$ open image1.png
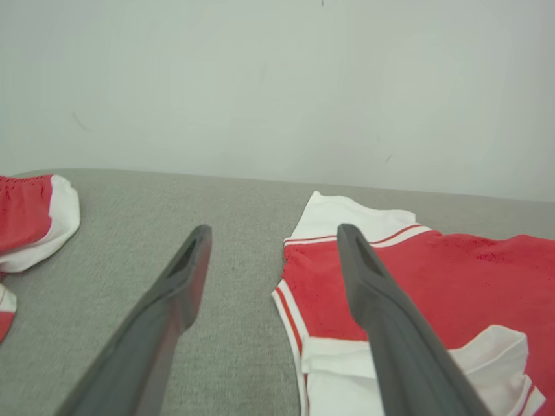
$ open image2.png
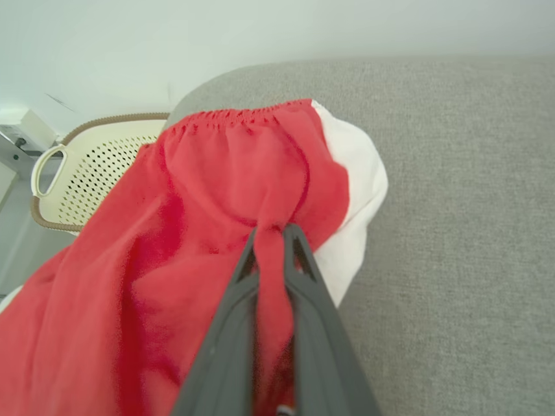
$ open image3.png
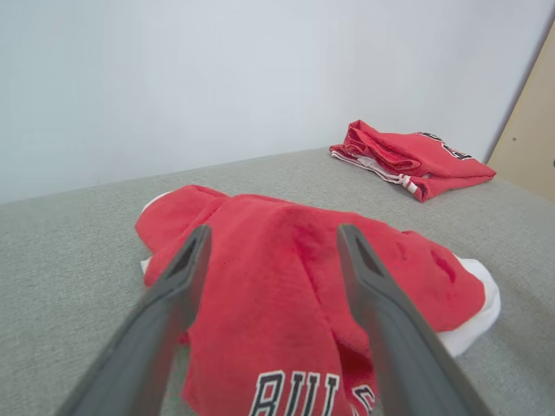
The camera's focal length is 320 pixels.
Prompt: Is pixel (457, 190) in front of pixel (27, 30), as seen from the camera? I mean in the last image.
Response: nope

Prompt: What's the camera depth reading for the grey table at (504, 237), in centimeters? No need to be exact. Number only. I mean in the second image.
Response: 14

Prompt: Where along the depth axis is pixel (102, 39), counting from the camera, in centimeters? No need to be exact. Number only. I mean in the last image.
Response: 41

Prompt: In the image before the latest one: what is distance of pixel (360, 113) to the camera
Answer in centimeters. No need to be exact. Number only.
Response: 20

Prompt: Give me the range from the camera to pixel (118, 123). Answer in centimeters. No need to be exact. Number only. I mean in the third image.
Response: 47

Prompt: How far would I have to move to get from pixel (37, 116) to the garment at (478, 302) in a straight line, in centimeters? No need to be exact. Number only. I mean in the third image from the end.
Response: 66

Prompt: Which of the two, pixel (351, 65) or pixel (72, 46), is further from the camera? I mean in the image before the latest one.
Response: pixel (72, 46)

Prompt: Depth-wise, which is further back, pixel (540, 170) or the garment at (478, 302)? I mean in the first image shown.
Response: pixel (540, 170)

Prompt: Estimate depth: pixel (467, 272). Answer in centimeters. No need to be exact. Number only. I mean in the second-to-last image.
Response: 14

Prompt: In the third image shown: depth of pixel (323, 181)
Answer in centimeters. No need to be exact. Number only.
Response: 43

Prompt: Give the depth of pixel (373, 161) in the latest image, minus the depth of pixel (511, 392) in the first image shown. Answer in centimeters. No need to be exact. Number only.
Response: 28

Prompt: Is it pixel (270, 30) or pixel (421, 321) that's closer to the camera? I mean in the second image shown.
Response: pixel (421, 321)

